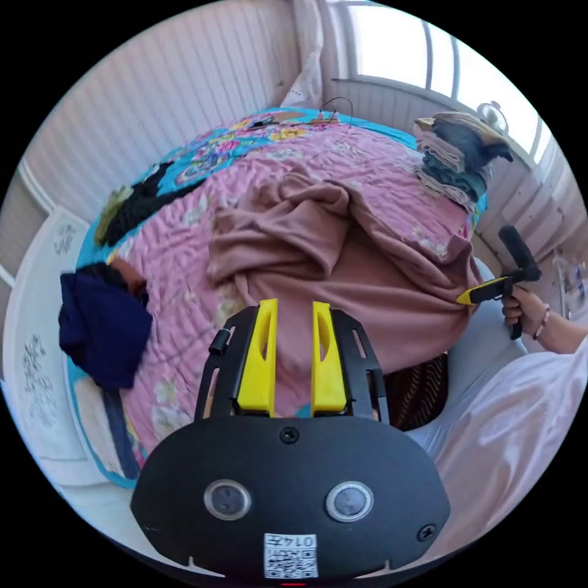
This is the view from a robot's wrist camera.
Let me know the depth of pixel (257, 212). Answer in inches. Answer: 17 inches
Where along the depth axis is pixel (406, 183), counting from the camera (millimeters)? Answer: 434 millimeters
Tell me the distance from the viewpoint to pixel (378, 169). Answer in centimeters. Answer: 47 centimeters
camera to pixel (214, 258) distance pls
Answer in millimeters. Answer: 348 millimeters
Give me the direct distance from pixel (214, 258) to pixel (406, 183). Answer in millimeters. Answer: 637 millimeters
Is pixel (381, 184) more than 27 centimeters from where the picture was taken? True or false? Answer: true
